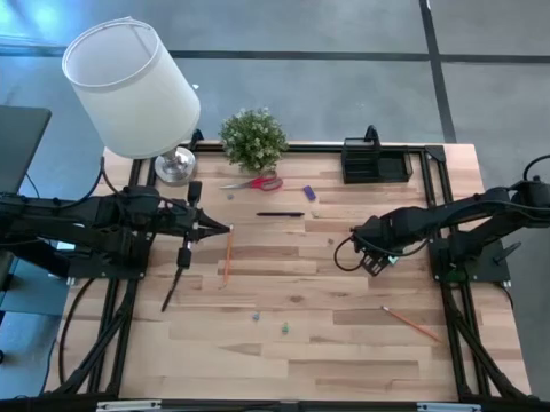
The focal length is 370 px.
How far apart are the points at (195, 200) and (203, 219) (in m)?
0.05
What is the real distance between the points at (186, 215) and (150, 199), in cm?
7.4
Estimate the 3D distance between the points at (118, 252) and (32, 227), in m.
0.19
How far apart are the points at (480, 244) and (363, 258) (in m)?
0.27
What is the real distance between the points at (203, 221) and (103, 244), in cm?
29.2
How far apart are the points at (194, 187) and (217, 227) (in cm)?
10.1
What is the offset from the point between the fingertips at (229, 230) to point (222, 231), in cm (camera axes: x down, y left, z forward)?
0.2, 1.3, -1.3
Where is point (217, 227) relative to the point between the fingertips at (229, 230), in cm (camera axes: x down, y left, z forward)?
-0.8, 2.6, -1.1
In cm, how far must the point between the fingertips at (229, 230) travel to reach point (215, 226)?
3.4
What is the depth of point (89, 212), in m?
0.73
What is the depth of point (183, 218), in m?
0.72
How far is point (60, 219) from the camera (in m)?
0.73
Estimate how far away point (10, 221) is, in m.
0.72
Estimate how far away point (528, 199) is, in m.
0.69
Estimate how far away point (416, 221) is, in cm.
75.7
